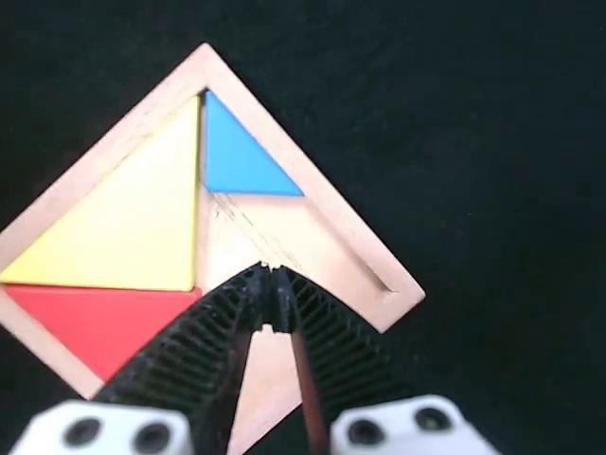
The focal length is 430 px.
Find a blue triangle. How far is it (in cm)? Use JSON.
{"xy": [237, 156], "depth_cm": 15.5}
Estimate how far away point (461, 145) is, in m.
0.163
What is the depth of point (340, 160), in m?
0.160
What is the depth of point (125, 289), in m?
0.157
